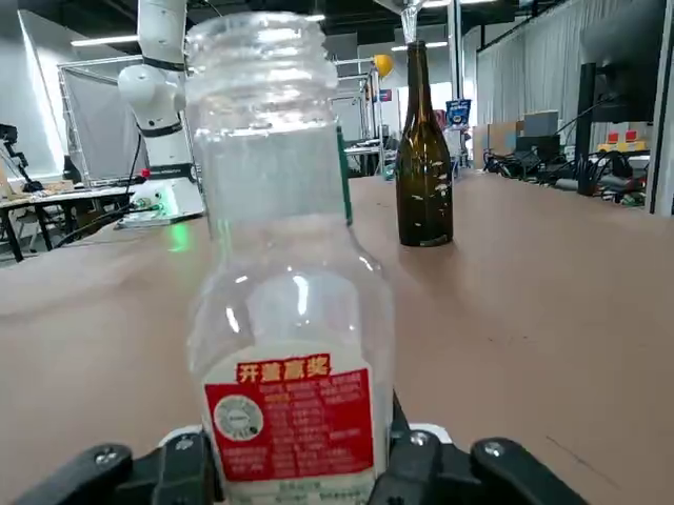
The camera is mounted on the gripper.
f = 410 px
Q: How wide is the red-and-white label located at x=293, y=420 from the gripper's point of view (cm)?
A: roughly 4.0 cm
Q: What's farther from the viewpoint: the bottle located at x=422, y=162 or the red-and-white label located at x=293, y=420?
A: the bottle
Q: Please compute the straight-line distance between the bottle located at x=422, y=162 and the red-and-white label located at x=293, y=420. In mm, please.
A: roughly 541 mm
